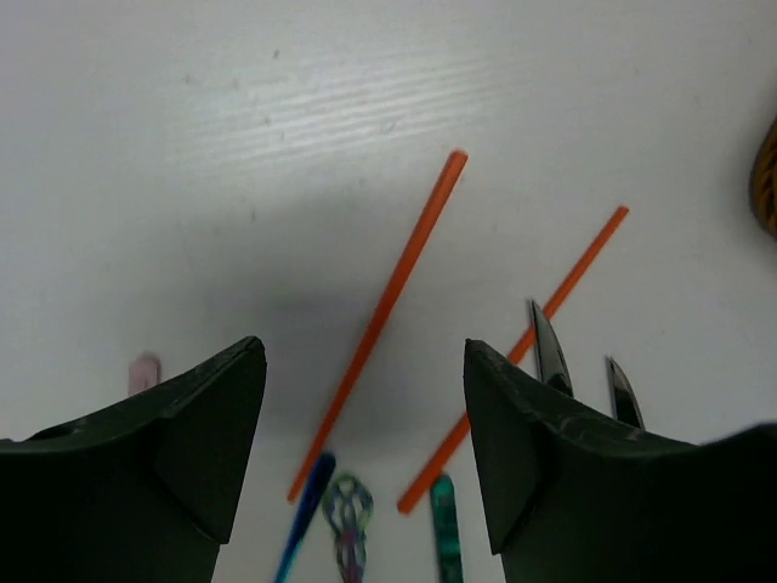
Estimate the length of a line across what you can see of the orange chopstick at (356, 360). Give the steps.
Physical size ~ 19.2 cm
Edge pixels: (287, 500), (462, 151)
Size in the image = sqrt((462 - 287)**2 + (500 - 151)**2) = 390 px
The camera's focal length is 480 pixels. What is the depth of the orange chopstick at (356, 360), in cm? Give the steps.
Depth = focal length * physical size / size in the image = 480 * 19.2 / 390 = 23.6 cm
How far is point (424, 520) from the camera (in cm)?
25.7
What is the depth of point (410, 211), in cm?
21.8
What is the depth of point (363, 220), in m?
0.217
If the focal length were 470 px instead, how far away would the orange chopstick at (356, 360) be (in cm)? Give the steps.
Depth = focal length * physical size / size in the image = 470 * 19.2 / 390 = 23.1 cm
